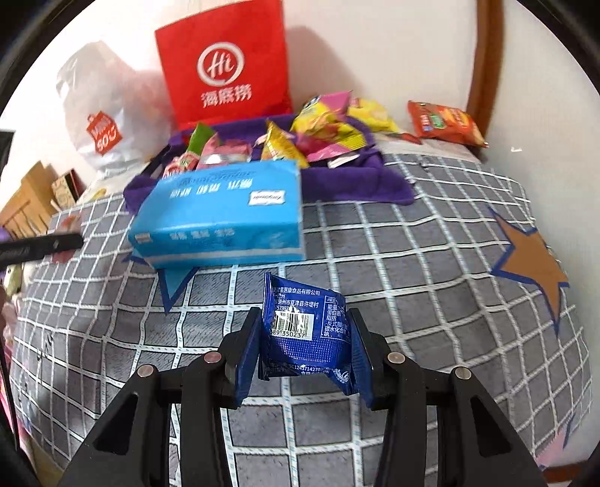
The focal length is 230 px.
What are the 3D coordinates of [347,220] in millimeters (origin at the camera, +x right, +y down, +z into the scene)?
(43, -35, 229)

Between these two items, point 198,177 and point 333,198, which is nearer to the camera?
point 198,177

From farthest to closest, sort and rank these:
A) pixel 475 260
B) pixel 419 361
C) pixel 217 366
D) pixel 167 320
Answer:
pixel 475 260 → pixel 167 320 → pixel 419 361 → pixel 217 366

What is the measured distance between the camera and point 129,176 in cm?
34.0

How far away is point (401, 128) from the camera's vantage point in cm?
40.8

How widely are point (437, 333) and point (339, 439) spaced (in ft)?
0.345

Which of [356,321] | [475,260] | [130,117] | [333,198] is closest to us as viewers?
[356,321]

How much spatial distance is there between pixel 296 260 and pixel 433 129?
409 millimetres

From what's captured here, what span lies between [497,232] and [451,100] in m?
0.426

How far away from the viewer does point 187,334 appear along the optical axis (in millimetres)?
158

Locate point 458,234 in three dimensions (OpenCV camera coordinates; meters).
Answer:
(0.166, -0.022, 0.210)

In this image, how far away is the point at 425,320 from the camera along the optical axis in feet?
0.519

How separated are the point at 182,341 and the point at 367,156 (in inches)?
10.48

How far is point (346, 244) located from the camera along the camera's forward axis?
210mm

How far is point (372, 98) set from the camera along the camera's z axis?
0.419 m

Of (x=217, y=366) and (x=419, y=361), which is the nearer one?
(x=217, y=366)

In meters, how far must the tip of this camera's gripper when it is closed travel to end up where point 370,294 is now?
0.070

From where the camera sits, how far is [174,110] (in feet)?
1.065

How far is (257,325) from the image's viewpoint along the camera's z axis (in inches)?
3.81

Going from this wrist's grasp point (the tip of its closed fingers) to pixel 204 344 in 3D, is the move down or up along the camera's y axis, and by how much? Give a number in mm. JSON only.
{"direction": "down", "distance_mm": 31}

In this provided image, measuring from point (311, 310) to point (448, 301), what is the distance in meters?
0.135

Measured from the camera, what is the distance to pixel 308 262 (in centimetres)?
19.8

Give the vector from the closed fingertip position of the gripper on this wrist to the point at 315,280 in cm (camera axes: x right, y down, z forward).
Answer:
(0.8, -1.6, 5.7)

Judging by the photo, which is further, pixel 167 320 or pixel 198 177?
pixel 198 177

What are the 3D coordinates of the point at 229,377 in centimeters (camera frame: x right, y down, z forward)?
(-2.5, 4.2, 6.7)

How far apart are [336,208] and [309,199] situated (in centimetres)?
3.1

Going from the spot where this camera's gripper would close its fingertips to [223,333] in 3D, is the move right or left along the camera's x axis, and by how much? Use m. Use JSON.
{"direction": "left", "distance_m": 0.061}
